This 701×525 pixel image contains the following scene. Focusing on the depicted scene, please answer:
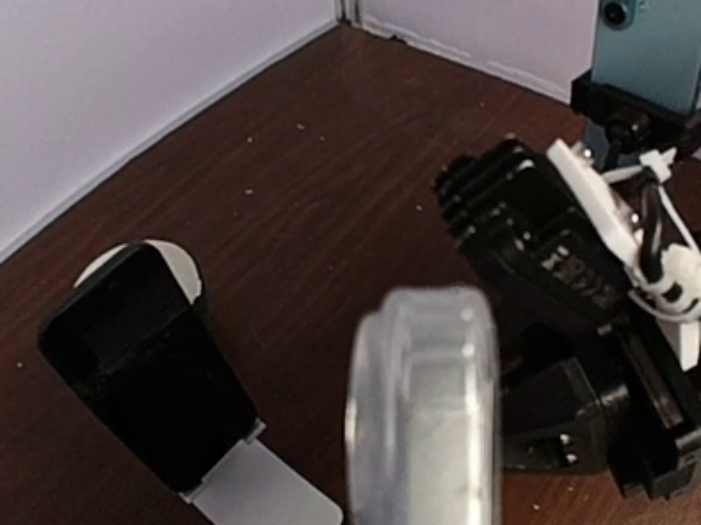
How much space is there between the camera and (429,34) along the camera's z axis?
0.819 m

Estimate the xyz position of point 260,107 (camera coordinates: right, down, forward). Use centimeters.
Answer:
(-10.9, -18.3, 69.5)

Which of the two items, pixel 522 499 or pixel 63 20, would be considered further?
pixel 63 20

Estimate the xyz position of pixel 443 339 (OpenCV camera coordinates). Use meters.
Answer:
(0.010, 0.009, 0.066)

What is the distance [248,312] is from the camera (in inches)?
19.72

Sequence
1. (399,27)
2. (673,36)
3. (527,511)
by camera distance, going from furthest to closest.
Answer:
1. (399,27)
2. (527,511)
3. (673,36)

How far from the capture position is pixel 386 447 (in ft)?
0.194

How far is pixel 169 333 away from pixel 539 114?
0.516 meters

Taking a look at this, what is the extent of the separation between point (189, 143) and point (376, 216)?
25.3cm

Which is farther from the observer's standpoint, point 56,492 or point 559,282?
point 56,492

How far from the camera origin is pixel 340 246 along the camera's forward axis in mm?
538

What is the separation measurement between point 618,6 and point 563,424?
0.796 feet

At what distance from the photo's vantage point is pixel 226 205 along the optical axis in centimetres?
58.8

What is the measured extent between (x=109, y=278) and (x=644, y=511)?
0.364 metres

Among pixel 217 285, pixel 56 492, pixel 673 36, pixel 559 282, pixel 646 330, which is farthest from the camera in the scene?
pixel 217 285

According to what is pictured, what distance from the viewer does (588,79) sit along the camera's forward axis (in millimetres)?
339

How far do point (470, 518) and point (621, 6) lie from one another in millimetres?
320

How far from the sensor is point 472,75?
27.73 inches

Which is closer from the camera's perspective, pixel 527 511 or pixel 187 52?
pixel 527 511

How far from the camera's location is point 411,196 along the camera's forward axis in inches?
22.56

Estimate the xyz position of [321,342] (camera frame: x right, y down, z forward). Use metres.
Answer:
(-0.024, 0.063, 0.474)

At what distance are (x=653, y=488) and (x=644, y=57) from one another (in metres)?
0.240

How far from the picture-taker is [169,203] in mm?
598
